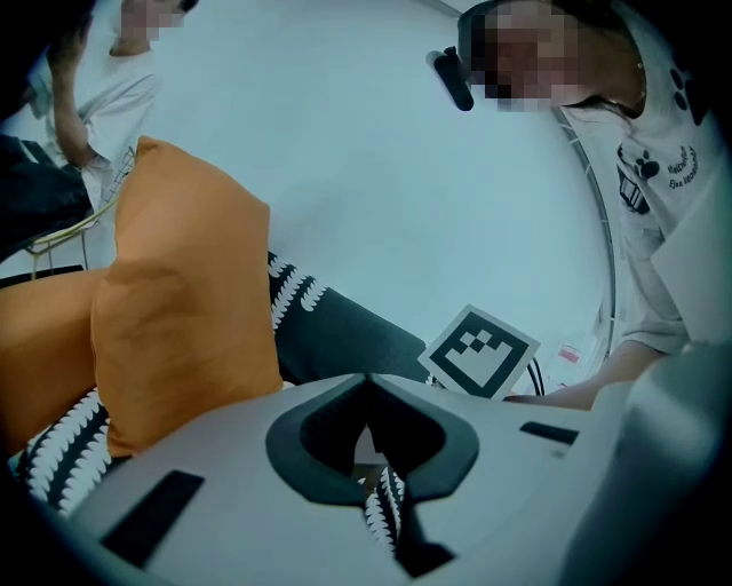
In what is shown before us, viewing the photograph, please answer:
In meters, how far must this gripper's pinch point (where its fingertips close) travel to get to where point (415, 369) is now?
0.573

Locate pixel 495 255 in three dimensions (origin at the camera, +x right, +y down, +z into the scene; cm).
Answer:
(60.3, -16.6, 68.9)

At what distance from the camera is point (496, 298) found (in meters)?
0.721

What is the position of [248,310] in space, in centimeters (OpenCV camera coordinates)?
(-23.9, 3.9, 31.2)

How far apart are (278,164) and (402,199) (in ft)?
1.439

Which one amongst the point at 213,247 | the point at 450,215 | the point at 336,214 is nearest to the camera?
the point at 213,247

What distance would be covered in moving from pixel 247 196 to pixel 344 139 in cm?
39.4

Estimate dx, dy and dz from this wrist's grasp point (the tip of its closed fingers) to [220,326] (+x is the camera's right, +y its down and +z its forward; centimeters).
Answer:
(-25.9, 0.7, 13.2)

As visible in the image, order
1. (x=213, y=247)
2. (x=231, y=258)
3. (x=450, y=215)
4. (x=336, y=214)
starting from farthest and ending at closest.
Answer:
(x=450, y=215) → (x=336, y=214) → (x=231, y=258) → (x=213, y=247)

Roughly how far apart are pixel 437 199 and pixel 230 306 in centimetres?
71.6

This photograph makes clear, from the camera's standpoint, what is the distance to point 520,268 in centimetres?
74.3

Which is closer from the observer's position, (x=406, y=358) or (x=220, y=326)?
(x=220, y=326)

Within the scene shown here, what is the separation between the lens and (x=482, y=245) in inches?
26.08

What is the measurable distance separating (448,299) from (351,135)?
717 millimetres

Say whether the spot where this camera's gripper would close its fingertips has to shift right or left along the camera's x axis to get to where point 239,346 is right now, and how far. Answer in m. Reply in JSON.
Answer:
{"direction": "left", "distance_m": 0.251}

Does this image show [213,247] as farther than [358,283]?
No

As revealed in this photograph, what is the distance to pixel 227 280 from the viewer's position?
0.861 feet

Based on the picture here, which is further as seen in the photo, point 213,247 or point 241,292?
point 241,292

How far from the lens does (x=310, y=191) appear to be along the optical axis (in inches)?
19.73

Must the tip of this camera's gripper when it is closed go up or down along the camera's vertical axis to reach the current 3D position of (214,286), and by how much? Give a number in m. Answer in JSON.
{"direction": "up", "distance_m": 0.061}

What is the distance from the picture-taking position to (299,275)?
504 mm

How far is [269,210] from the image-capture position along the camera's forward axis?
1.535ft

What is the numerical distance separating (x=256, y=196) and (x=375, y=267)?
18.30 inches

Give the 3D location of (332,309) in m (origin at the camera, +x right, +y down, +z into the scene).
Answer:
(-0.105, 0.056, 0.523)

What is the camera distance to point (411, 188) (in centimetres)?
56.2

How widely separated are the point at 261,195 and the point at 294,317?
41.2cm

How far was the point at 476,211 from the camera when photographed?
63.0 cm
